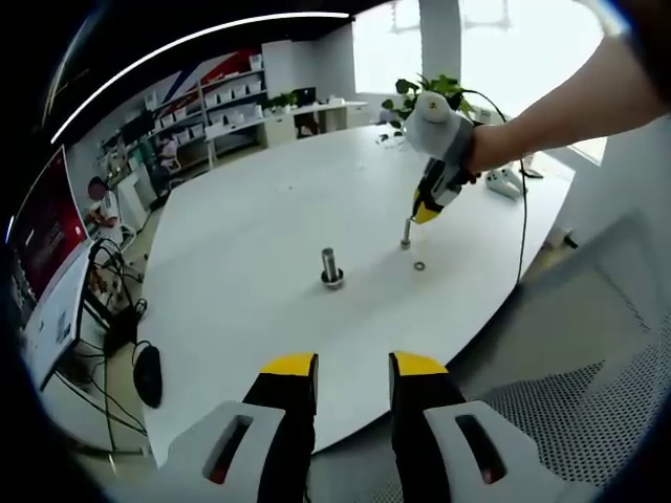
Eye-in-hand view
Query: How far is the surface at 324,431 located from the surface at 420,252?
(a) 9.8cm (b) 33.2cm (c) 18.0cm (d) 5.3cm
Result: (b)
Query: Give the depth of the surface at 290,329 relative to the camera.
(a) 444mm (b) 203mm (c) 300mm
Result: (c)
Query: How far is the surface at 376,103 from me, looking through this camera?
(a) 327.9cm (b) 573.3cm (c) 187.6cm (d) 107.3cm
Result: (a)
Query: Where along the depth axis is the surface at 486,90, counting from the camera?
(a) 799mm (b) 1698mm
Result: (b)
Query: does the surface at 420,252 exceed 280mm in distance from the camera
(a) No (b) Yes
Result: (b)
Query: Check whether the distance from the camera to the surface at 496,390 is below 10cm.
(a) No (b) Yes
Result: (a)
